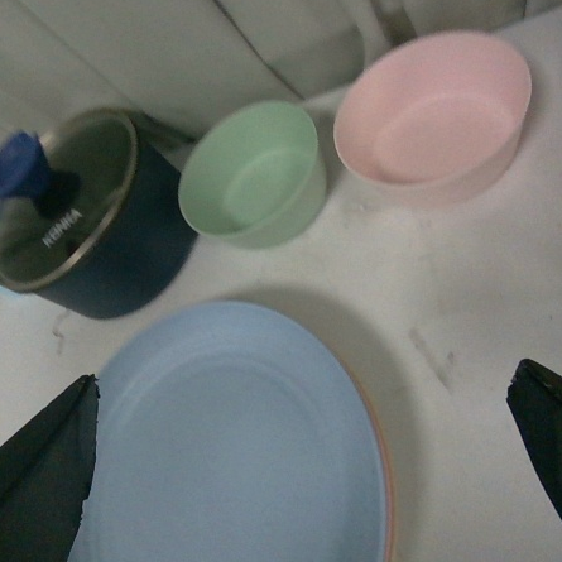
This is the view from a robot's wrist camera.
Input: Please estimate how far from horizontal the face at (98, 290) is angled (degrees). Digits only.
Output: 86
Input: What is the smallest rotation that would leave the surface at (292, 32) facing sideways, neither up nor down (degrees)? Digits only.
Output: 6
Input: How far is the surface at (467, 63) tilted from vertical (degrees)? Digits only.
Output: 27
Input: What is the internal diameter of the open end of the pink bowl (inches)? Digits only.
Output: 4.4
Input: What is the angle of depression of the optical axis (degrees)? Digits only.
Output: 53
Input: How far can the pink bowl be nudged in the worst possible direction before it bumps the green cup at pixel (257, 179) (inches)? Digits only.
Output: 0.5
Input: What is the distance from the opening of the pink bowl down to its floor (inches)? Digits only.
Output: 1.7
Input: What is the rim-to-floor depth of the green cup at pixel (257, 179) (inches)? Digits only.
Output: 1.6
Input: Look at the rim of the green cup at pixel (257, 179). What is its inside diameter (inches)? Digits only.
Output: 4.4
